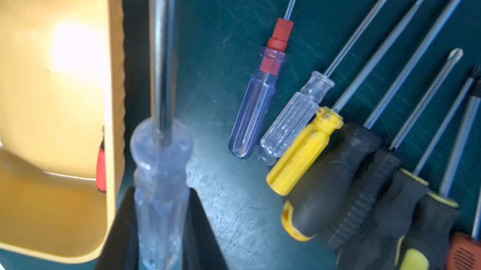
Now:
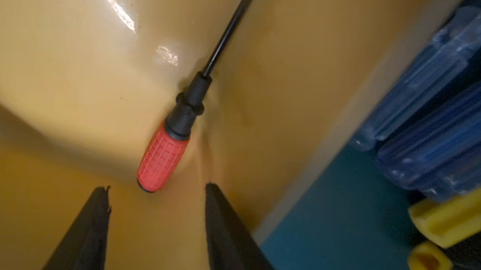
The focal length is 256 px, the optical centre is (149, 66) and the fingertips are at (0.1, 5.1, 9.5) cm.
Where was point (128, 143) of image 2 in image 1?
[86, 166]
